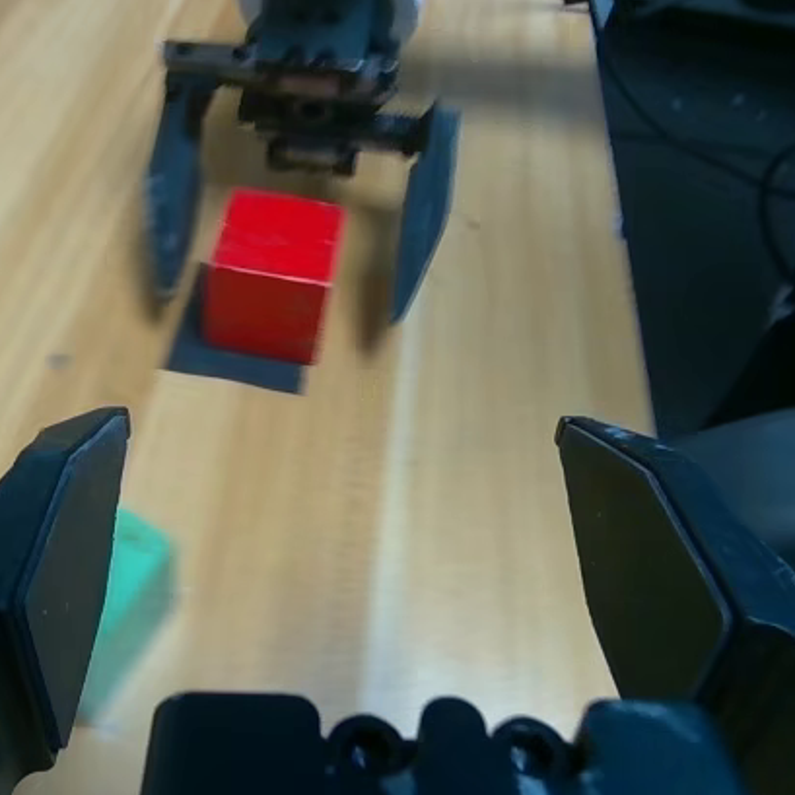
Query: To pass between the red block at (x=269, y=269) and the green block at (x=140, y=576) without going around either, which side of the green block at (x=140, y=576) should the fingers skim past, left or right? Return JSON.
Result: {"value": "right"}
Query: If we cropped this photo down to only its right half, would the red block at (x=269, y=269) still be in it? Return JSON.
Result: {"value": "no"}
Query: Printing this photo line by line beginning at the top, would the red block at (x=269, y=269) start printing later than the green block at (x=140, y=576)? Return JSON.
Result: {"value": "no"}
